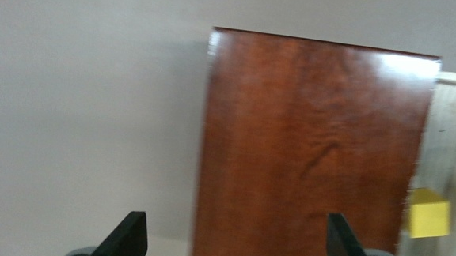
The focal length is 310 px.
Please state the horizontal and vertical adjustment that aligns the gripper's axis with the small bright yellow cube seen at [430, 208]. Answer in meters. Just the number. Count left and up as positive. [-0.244, -0.088]
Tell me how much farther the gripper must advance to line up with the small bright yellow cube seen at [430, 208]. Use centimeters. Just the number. 23.8
